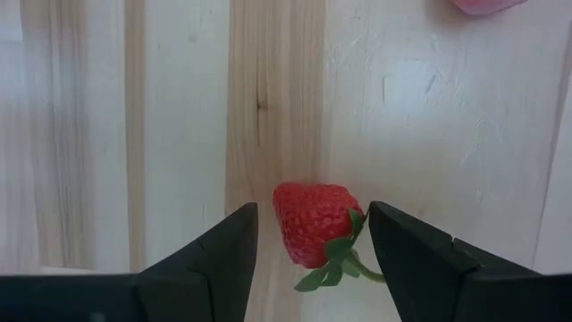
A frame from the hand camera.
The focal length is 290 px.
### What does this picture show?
A red strawberry with green leaves and a stem sits between two black gripper fingers, with part of a pinkish-red object at the top edge.

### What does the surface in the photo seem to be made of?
Light-coloured wood

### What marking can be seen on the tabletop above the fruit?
There is a small dark knot in the grain.

